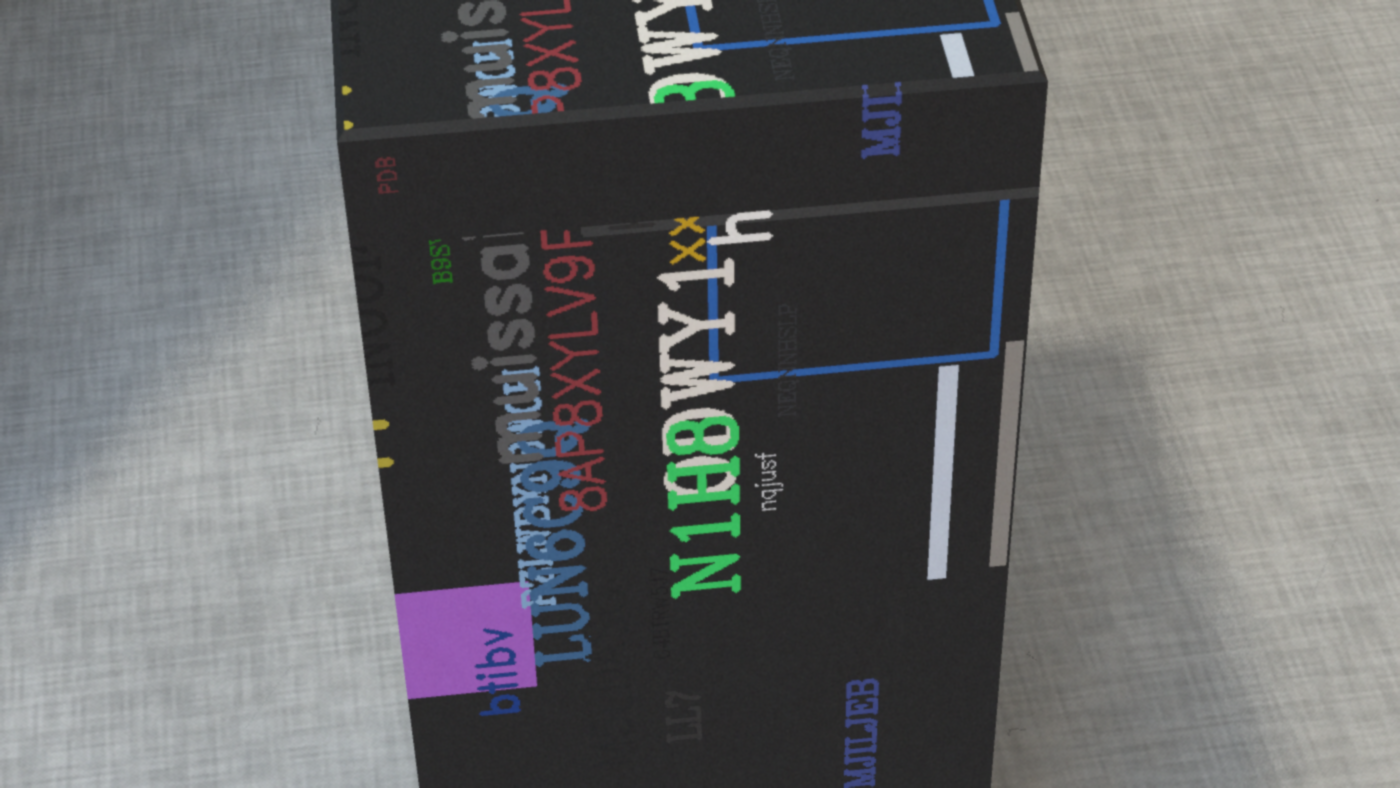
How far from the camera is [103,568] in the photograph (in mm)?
480

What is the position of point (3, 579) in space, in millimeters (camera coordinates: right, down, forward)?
(-113, 30, 478)

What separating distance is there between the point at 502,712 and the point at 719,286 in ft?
0.210

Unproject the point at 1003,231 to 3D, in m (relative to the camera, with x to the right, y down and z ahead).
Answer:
(0.029, -0.016, 0.284)

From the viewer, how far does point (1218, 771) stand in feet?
1.460

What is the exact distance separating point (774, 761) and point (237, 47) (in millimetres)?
290

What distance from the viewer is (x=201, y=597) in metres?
0.475

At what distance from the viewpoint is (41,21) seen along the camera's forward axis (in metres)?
0.590

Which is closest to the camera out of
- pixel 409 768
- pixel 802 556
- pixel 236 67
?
pixel 802 556

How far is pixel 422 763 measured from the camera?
32.8 cm

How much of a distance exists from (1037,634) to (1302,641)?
42mm

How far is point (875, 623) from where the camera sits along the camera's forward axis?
321mm

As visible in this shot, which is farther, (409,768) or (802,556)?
(409,768)

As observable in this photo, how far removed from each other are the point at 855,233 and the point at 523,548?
52 millimetres

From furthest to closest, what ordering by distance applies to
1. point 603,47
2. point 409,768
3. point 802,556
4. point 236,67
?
point 236,67 > point 409,768 > point 802,556 > point 603,47

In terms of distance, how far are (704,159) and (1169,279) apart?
267 mm

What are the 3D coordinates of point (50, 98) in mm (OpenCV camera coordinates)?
(-126, -57, 572)

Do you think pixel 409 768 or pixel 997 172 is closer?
pixel 997 172

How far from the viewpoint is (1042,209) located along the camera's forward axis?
0.543m

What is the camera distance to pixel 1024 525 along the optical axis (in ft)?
1.586

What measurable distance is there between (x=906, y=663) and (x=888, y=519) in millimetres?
23

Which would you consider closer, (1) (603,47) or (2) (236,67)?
(1) (603,47)

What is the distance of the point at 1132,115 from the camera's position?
0.563m
